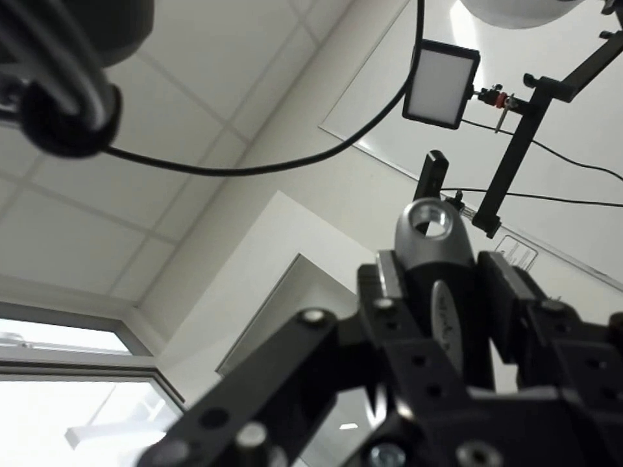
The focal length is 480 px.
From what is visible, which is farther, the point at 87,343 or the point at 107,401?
the point at 87,343

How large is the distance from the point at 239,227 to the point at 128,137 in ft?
1.98

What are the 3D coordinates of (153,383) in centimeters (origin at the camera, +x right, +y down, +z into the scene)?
(-67.1, 64.0, 210.0)

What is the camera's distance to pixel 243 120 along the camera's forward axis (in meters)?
2.33

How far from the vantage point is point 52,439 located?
5.468 feet

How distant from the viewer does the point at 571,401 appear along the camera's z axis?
0.09m

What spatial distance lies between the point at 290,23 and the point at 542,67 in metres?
1.14

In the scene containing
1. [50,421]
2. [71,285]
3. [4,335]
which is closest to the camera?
[50,421]

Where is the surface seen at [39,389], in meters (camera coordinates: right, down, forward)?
(-0.964, 0.557, 1.782)

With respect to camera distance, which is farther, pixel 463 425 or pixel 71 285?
pixel 71 285

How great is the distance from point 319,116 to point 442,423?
2249mm

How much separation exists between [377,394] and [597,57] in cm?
78.1

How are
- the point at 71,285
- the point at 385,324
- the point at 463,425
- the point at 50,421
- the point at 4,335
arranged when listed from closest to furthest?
the point at 463,425
the point at 385,324
the point at 50,421
the point at 4,335
the point at 71,285

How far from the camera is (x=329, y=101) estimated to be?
7.362 feet

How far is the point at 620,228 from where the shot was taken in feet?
4.78

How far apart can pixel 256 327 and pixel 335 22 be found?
154.8cm

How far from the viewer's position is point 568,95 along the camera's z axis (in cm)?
65.9

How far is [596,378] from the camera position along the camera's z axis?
0.299 feet

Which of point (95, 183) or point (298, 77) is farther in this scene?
point (298, 77)

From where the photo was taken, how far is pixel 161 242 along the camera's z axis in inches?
94.87

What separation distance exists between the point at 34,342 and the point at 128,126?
951mm

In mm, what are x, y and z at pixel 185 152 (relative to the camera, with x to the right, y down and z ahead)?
(-569, -367, 2216)

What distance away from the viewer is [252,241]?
2.04m
